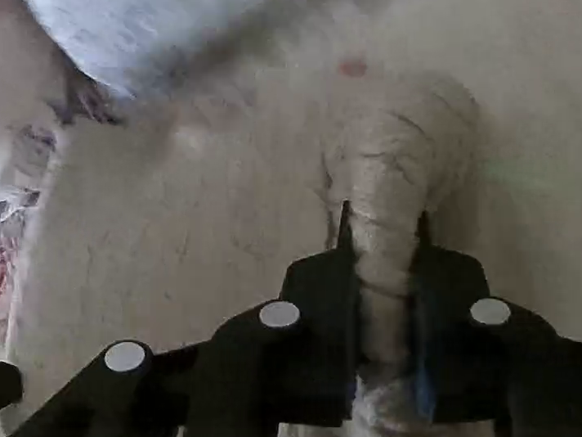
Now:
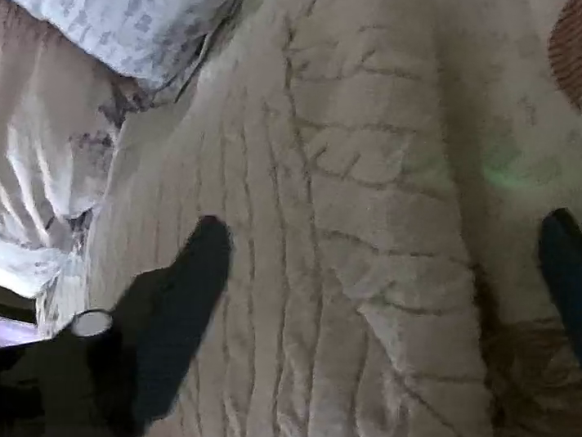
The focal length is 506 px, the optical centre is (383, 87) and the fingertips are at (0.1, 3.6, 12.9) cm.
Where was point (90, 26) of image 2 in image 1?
[69, 17]
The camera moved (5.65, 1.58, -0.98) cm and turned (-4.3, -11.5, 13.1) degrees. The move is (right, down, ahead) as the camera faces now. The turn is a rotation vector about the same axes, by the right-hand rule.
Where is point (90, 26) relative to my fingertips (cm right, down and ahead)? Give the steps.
Same point in image 1: (69, 17)
Lens distortion: large, but it mostly cancels out here
Without the rotation = (69, 17) rotated by (4.3, 11.5, -13.1) degrees = (182, 43)
Disparity in x = 182 - 90 = 92 px
Pixels from centre = 182 - 383 = -201 px
Depth = (focal length * move right - pixels from centre * move ahead) / disparity = (506 * 5.65 - (-201) * (-0.98)) / 92 = (2858.9 - 196.98) / 92 = 2661.92 / 92 = 28.9 cm
Right of the camera ~ -19.2 cm
Down from the camera ~ -4.0 cm
From the fingertips = (right, down, depth) - fingertips = (-19.2, -4.0, 28.9) - (0.1, 3.6, 12.9) = (-19.3, -7.6, 16.0) cm
Would the fingertips close on that exact spot? no
